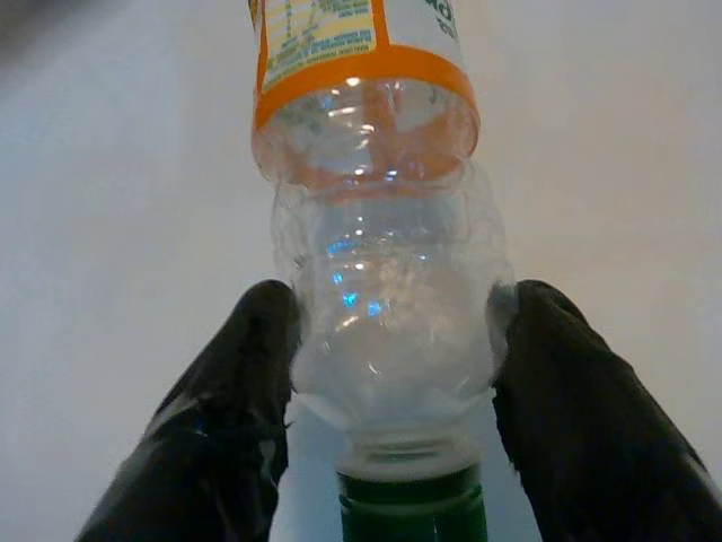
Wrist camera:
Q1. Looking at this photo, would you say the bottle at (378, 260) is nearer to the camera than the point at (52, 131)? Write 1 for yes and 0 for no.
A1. 1

